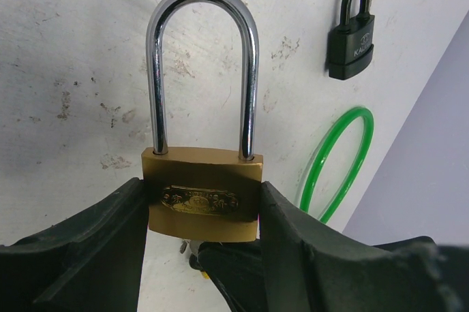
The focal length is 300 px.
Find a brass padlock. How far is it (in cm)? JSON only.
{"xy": [201, 182], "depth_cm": 13.2}
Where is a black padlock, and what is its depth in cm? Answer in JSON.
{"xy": [350, 50], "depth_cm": 28.4}
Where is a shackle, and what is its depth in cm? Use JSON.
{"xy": [163, 10], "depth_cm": 11.5}
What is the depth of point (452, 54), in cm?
64.1
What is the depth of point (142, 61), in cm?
17.4
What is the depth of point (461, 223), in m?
0.592
